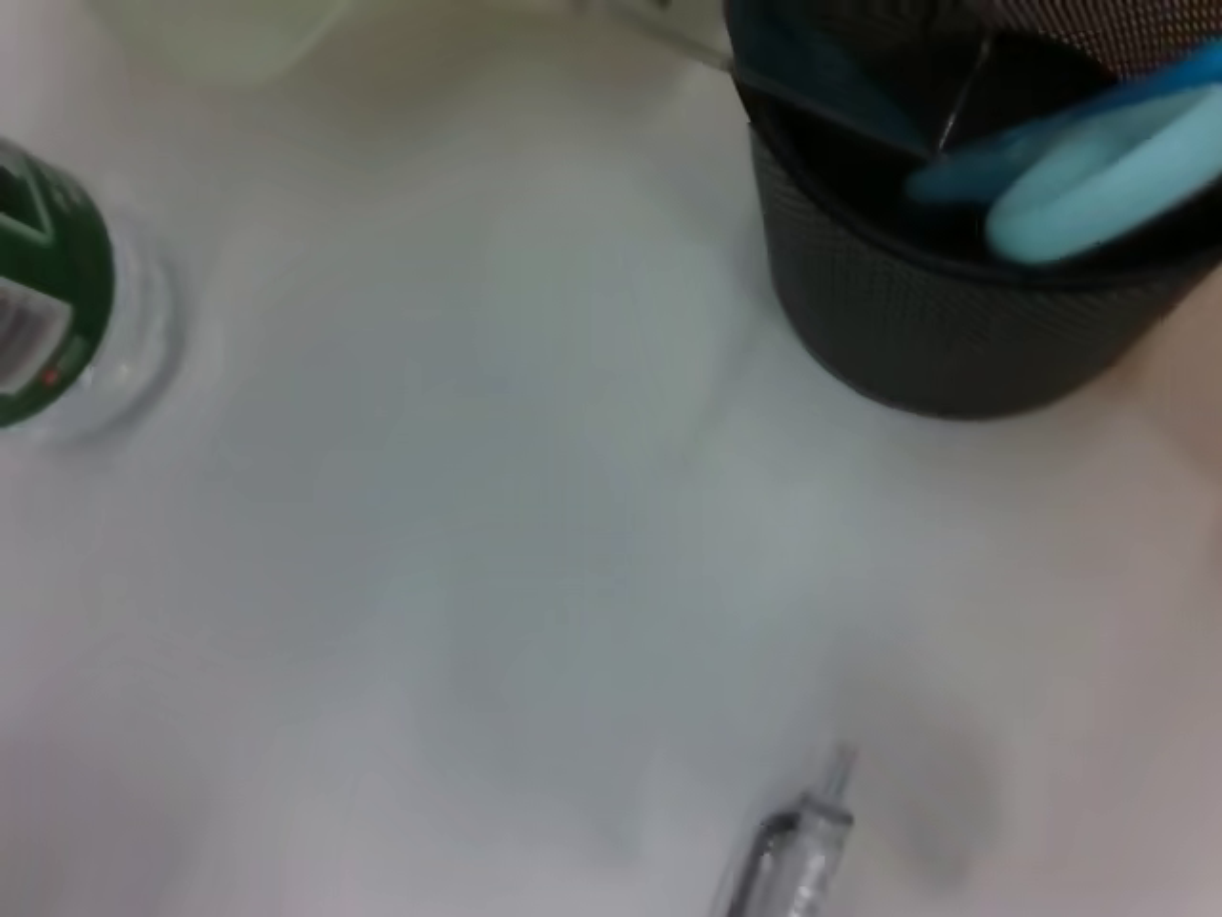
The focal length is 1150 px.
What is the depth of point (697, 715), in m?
0.234
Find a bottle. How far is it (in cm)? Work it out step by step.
Location: (86, 291)
Edges: (87, 193), (87, 434)
Span in pixels = 434 - 193 = 241 px
True span ≈ 5.2 cm
Distance from the camera = focal length · true span / span in pixels = 1150 · 5.2 / 241 = 24.8 cm
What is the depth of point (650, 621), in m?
0.239
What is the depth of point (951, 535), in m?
0.231
